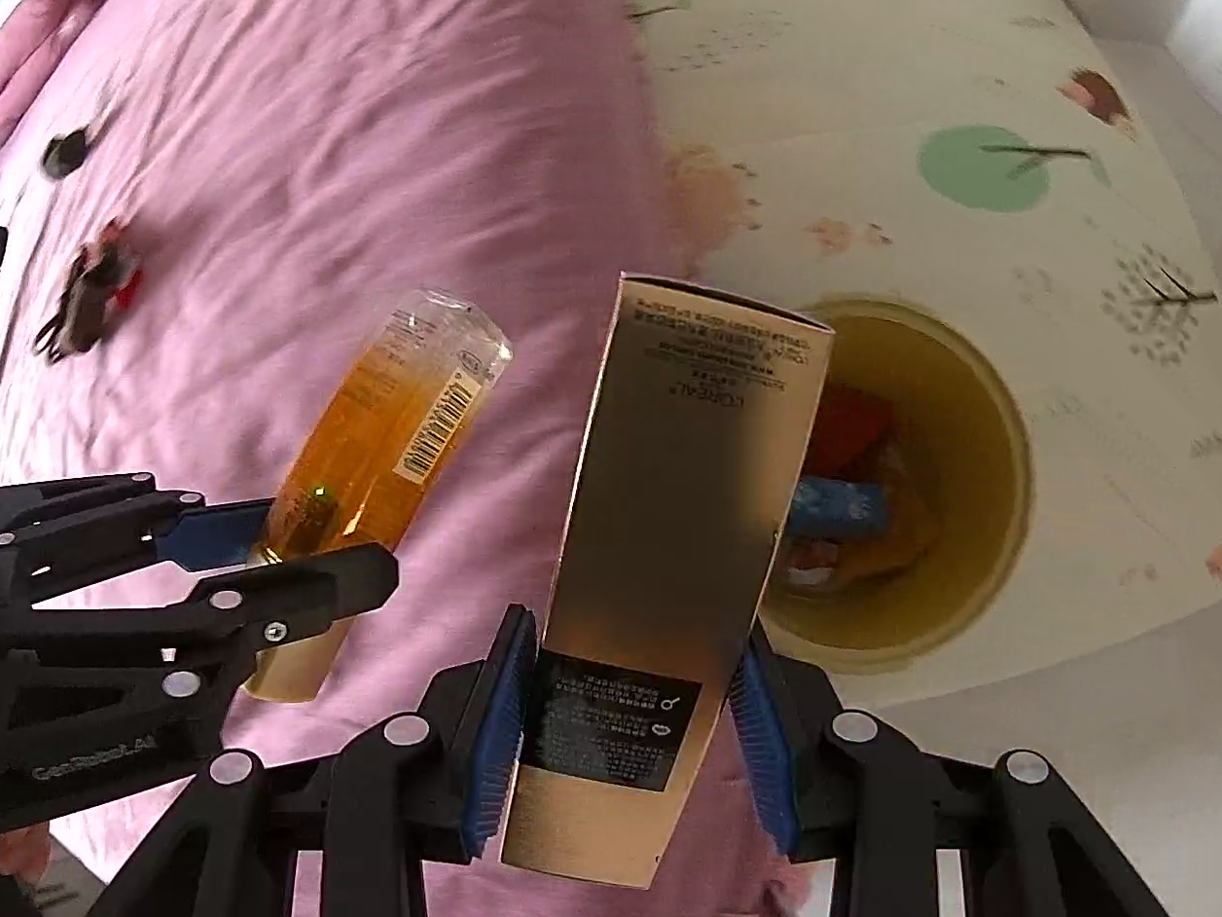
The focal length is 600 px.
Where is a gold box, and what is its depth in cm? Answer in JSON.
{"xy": [712, 382], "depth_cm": 9.3}
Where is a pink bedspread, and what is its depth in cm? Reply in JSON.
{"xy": [372, 79], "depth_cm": 27.2}
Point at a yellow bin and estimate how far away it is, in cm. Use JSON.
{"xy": [955, 413], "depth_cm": 48.0}
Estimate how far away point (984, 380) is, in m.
0.41
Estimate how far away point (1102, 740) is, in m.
0.56
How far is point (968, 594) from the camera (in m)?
0.41
